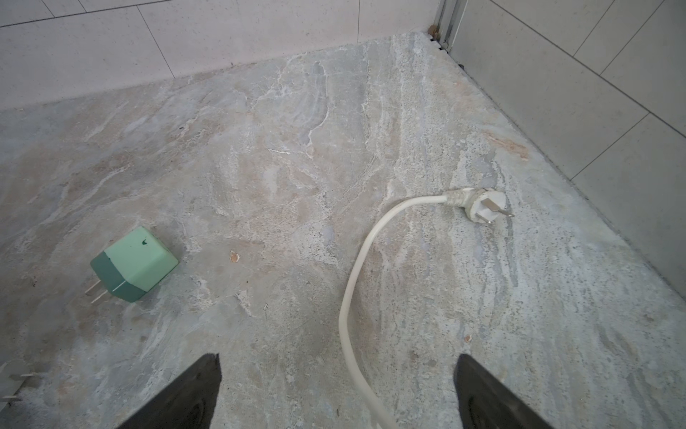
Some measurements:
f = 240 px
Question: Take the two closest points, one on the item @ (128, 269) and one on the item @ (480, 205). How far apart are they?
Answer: 24 cm

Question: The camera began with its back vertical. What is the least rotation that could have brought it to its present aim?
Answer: 56 deg

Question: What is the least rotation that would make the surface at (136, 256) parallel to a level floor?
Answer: 4 deg

